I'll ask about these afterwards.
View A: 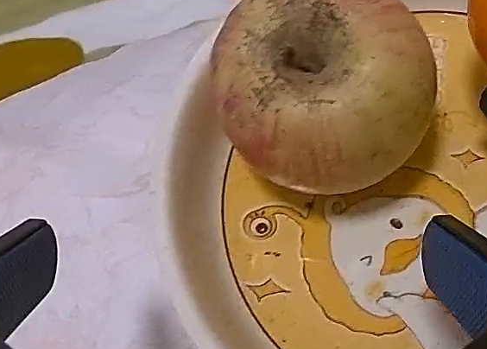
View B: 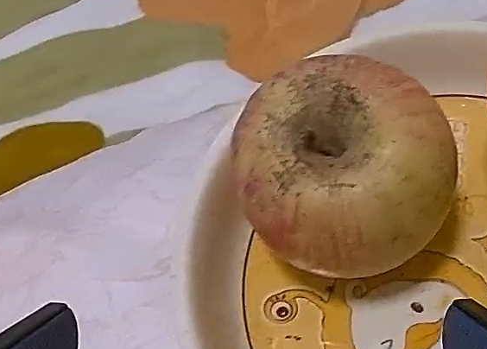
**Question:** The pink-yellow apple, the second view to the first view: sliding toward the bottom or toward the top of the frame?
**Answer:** toward the top

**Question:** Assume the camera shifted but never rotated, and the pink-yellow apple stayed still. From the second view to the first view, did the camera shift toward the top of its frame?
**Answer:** no

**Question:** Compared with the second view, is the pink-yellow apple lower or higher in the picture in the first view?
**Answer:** higher

